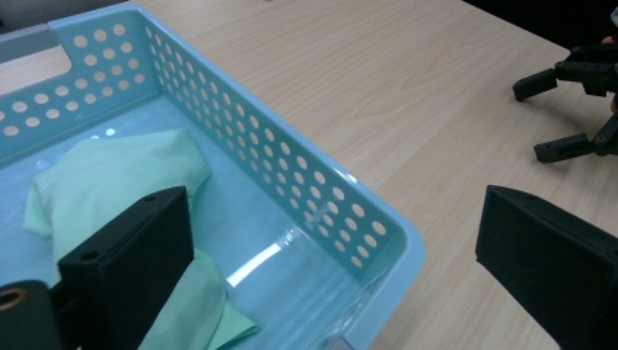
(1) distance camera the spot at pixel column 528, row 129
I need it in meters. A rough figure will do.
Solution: The depth is 0.35 meters.
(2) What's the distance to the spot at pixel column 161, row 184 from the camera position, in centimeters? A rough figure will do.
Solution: That's 19 centimeters.
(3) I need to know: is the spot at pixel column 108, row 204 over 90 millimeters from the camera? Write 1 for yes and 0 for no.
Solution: 1
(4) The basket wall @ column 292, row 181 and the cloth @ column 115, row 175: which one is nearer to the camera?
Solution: The cloth is in front.
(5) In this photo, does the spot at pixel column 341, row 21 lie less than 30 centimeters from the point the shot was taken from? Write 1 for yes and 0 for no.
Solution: 0
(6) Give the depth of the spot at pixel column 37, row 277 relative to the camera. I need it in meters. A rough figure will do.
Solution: It's about 0.20 meters away.
